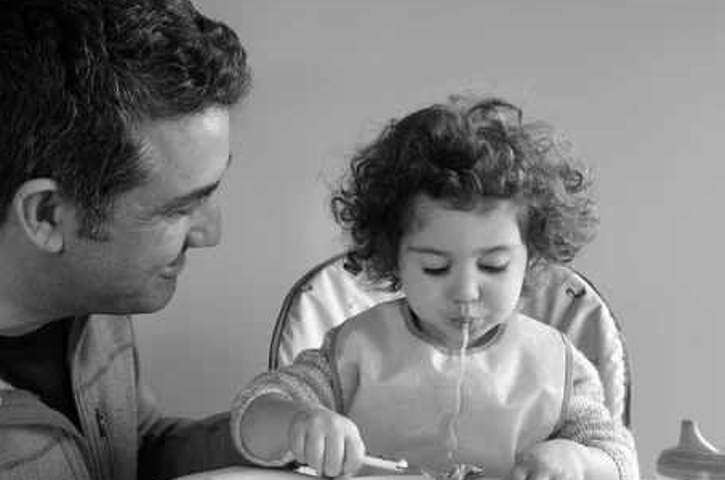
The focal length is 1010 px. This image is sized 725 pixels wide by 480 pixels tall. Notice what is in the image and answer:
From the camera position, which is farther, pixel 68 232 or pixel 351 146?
pixel 351 146

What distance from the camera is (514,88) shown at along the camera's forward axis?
201cm

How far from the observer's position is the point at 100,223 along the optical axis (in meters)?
1.28

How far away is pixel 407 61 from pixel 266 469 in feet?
3.64

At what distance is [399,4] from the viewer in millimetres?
2080

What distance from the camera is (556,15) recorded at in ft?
6.61

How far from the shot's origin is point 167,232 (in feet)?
4.29

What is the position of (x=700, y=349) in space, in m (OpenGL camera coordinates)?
(0.67, -0.22, -2.01)

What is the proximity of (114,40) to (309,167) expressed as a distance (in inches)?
36.8

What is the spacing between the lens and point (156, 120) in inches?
49.1

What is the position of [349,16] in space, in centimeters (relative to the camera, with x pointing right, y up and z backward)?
(-3, 46, -210)

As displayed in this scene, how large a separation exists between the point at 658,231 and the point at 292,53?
836mm

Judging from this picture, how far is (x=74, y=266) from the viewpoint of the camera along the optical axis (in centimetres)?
131

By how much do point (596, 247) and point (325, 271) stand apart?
0.65 metres

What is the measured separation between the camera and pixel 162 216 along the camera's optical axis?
51.0 inches

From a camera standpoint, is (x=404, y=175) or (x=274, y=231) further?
(x=274, y=231)

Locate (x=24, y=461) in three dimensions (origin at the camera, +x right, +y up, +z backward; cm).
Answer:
(-44, -29, -129)

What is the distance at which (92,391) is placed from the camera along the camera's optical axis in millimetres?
1436

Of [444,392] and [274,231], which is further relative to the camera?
[274,231]

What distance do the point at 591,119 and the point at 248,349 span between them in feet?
2.85

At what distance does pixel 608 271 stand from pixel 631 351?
0.56 ft
